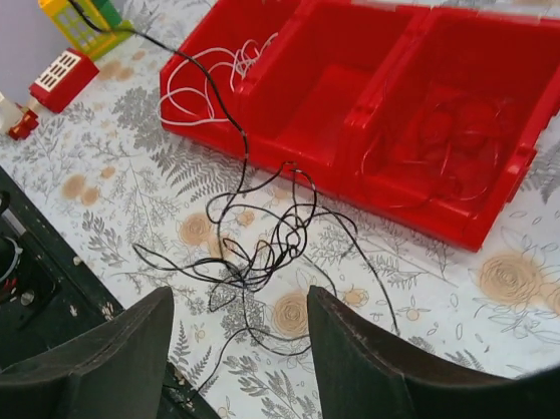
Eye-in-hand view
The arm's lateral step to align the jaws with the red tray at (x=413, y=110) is 167 millimetres to the right.
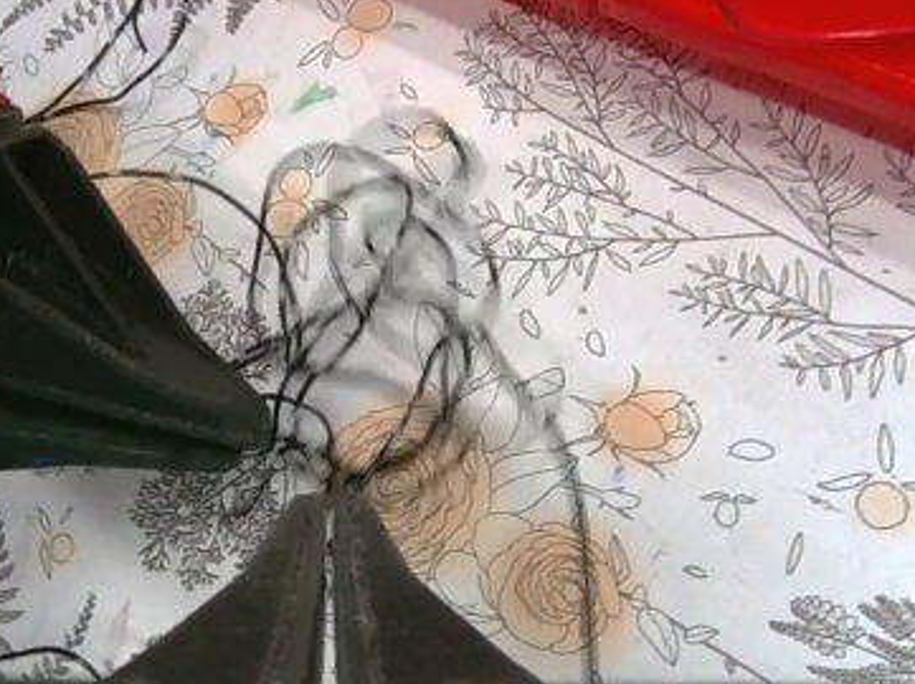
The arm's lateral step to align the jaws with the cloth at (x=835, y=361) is 102 millimetres to the right.
